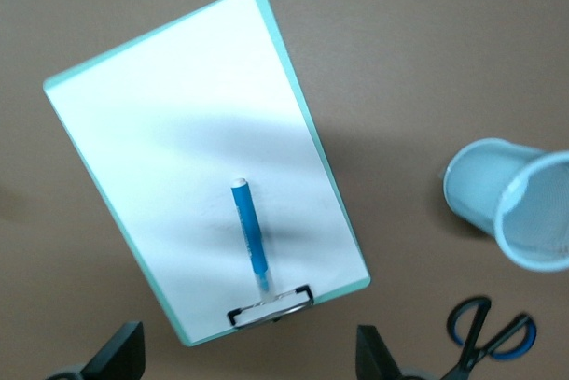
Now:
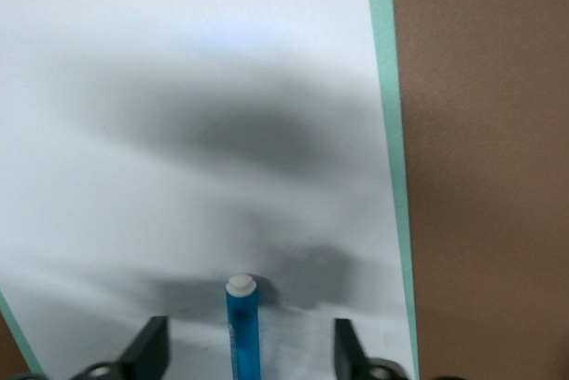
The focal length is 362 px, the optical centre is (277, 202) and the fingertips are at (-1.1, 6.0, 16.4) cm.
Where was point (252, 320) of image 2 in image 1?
[248, 198]
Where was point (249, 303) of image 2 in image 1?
[244, 190]
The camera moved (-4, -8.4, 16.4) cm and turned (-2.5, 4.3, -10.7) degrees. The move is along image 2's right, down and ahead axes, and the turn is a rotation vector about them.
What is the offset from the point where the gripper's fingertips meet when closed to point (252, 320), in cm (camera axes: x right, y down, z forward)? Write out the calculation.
In image 1: (248, 198)
Lens distortion: small
Without the rotation = (248, 198) rotated by (2.5, -4.3, 10.7) degrees = (223, 174)
Shift in y = 174 - 320 = -146 px
Pixels from centre = 174 - 202 = -28 px
Depth = (focal length * move down - pixels from centre * move ahead) / shift = (362 * (-8.4) - (-28) * 16.4) / (-146) = (-3040.8 - (-459.2)) / (-146) = -2581.6 / (-146) = 17.7 cm
Right of the camera = (x - centre x) * depth / focal length = (252 - 277) * 17.7 / 362 = -1.2 cm
Down from the camera = (y - centre y) * depth / focal length = (320 - 202) * 17.7 / 362 = 5.8 cm
Offset = (right, down, depth) - fingertips = (-1.2, 5.8, 17.7) - (-1.1, 6.0, 16.4) = (-0.1, -0.2, 1.3) cm
Would the fingertips close on that exact spot? maybe
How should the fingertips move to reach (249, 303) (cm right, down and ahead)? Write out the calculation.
In image 1: (244, 190)
Lens distortion: small
Without the rotation = (244, 190) rotated by (2.5, -4.3, 10.7) degrees = (221, 166)
Shift in y = 166 - 303 = -137 px
Pixels from centre = 166 - 202 = -36 px
Depth = (focal length * move down - pixels from centre * move ahead) / shift = (362 * (-8.4) - (-36) * 16.4) / (-137) = (-3040.8 - (-590.4)) / (-137) = -2450.4 / (-137) = 17.9 cm
Right of the camera = (x - centre x) * depth / focal length = (249 - 277) * 17.9 / 362 = -1.4 cm
Down from the camera = (y - centre y) * depth / focal length = (303 - 202) * 17.9 / 362 = 5.0 cm
Offset = (right, down, depth) - fingertips = (-1.4, 5.0, 17.9) - (-1.1, 6.0, 16.4) = (-0.3, -1.0, 1.5) cm
Would the fingertips close on that exact spot? no
